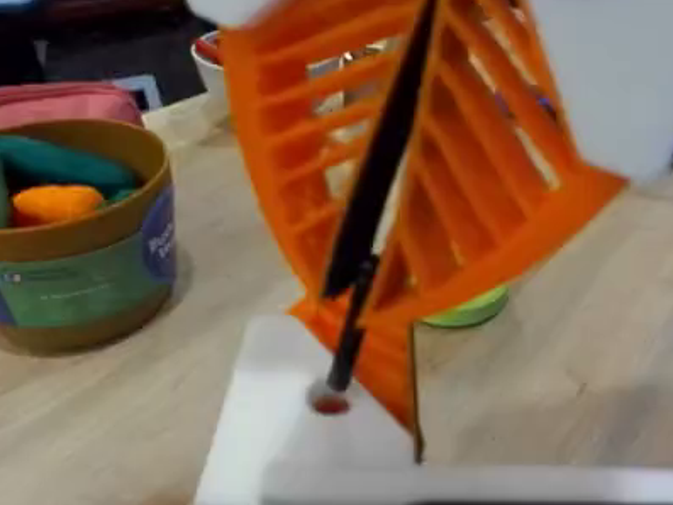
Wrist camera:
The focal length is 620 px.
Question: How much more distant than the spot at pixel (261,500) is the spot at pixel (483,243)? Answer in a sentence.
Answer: I'd say 2.2 cm.

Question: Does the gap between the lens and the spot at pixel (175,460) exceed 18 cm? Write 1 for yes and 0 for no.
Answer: 1

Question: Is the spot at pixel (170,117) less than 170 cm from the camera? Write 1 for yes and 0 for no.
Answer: 1

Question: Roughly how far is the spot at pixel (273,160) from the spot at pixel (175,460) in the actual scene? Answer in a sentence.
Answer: It comes to 24.5 cm.

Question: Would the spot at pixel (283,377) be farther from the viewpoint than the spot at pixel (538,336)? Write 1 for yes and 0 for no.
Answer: 0

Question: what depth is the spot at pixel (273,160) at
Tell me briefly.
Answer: Estimated at 14.3 cm.

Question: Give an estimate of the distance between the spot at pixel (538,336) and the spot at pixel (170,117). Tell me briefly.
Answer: Approximately 46.5 cm.

